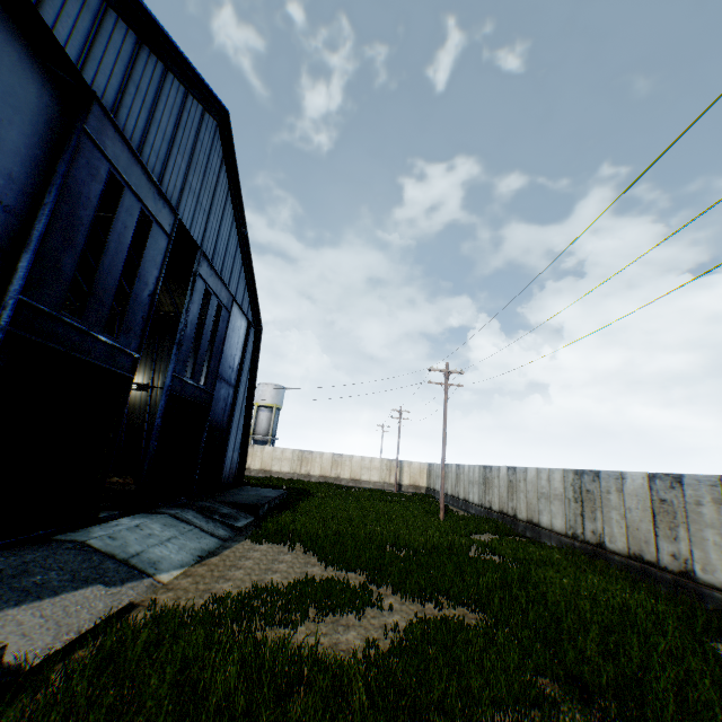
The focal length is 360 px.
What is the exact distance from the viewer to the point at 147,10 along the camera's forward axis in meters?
10.1

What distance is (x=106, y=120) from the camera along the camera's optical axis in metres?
9.35

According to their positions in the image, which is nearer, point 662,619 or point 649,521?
point 662,619

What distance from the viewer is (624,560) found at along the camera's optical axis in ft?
41.9

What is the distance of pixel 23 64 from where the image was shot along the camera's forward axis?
7.70 metres

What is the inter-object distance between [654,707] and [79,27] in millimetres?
16569

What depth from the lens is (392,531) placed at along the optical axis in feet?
52.8

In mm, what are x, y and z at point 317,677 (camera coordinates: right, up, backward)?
(-567, -4133, -4715)

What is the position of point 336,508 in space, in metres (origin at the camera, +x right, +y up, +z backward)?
(-1.37, -8.33, -20.42)

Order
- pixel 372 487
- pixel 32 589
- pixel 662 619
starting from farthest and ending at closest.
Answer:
pixel 372 487, pixel 662 619, pixel 32 589

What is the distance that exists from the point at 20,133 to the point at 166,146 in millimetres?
5215

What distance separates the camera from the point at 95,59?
8969 mm

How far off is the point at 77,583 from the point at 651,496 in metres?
15.9

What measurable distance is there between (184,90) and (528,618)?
19.1 metres

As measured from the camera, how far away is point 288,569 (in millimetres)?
10422

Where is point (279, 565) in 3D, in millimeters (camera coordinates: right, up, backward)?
(-2411, -6035, -10641)

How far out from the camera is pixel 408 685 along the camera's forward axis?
16.7 feet

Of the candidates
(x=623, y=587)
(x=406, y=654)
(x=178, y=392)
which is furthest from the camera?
(x=178, y=392)

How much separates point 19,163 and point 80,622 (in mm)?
9245

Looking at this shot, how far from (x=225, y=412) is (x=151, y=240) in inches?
452

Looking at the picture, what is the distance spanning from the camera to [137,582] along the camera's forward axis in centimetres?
798

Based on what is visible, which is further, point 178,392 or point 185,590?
point 178,392
